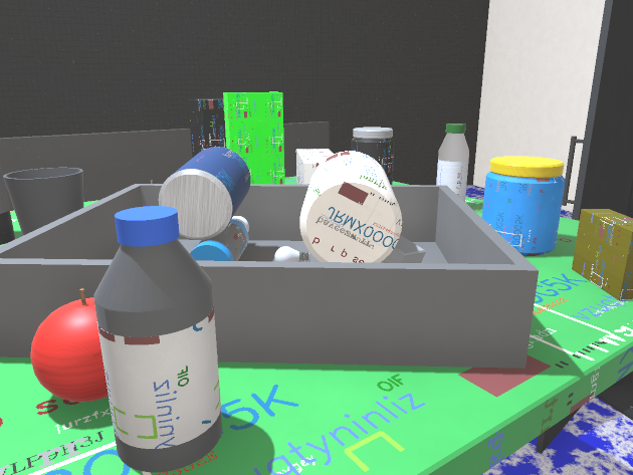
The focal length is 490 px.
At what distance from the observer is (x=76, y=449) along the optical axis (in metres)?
0.273

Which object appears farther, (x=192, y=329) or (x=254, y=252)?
(x=254, y=252)

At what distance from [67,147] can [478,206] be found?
0.747 m

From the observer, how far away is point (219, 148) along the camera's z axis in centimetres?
55.6

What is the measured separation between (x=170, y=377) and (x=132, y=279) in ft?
0.172

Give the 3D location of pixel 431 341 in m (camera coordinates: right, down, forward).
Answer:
(0.082, 0.074, 0.346)

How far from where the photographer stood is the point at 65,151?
899 millimetres

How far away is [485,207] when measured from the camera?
0.599 m

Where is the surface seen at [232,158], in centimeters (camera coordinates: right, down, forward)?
(-9.3, -8.9, 54.2)

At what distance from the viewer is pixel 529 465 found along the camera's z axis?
120.5cm

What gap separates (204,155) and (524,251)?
38.4cm

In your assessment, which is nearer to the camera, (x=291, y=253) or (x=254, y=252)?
(x=291, y=253)

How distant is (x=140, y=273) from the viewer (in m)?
0.233

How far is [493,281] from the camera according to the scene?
33.0 cm

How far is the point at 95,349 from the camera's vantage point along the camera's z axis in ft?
0.946

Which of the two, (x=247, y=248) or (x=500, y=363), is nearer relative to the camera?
(x=500, y=363)

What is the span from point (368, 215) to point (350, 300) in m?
0.085
